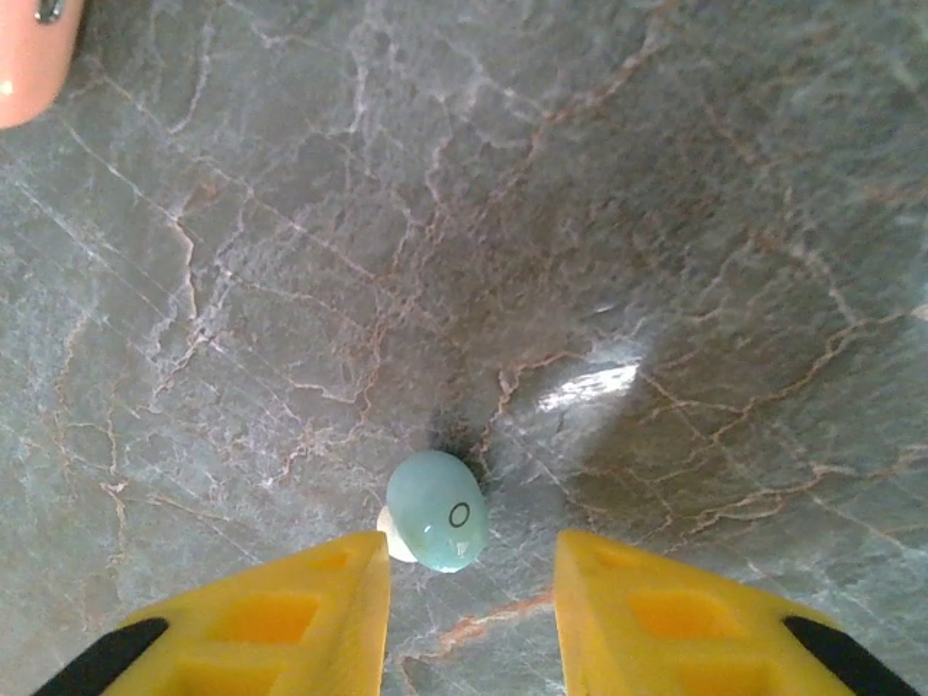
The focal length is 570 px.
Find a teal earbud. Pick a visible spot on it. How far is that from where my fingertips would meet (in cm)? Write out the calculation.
Where the fingertips would meet: at (472, 556), depth ≈ 9.3 cm
Teal earbud: at (438, 528), depth ≈ 9.1 cm
Ahead = object depth - fingertip depth = 9.1 - 9.3 = -0.2 cm
Right of the fingertips ≈ -0.5 cm
Down from the fingertips ≈ -0.5 cm
Straight-line distance = √(ahead² + right² + down²) = √((-0.2)² + (-0.5)² + (-0.5)²) = 0.7 cm
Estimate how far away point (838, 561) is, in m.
0.08
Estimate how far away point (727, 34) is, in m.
0.05
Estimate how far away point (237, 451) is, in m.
0.12
